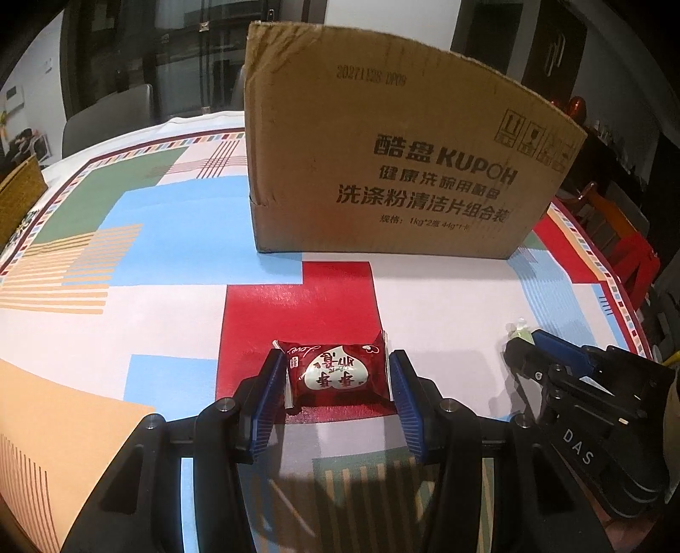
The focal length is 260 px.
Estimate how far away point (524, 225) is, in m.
0.18
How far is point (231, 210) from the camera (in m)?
0.21
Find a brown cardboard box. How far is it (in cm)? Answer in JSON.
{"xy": [383, 143], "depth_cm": 12.0}
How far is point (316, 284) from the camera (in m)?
0.17
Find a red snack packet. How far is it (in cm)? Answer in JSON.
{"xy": [324, 373], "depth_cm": 10.5}
